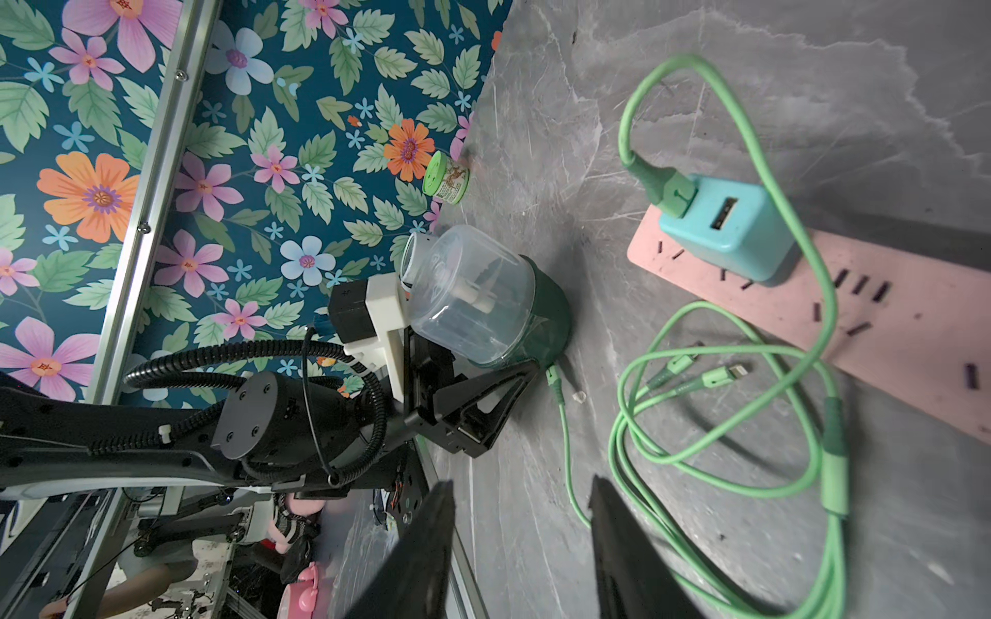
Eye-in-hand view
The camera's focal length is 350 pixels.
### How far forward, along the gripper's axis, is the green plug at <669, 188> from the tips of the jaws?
0.078 m.

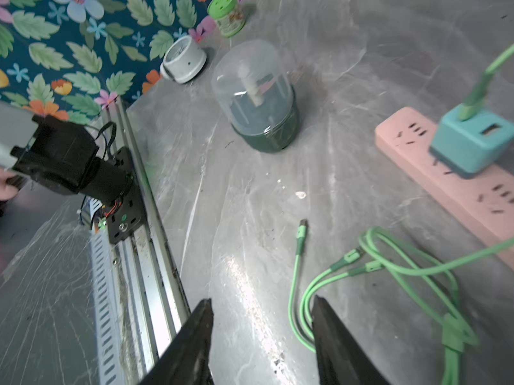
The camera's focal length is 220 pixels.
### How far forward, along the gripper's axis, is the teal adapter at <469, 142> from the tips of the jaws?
0.095 m.

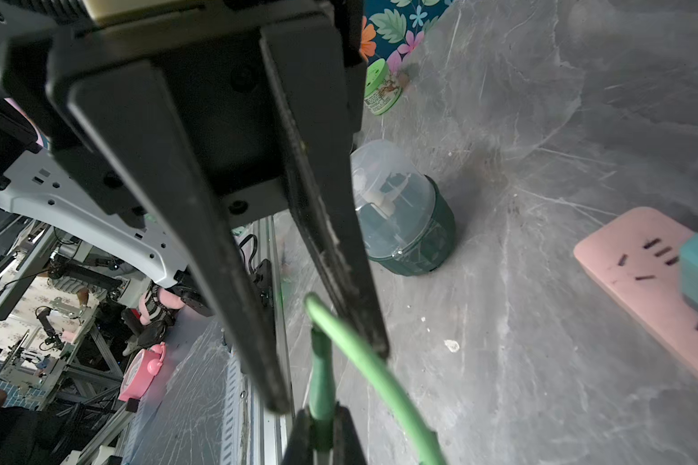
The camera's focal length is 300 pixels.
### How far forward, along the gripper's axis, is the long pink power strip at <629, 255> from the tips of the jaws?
0.090 m.

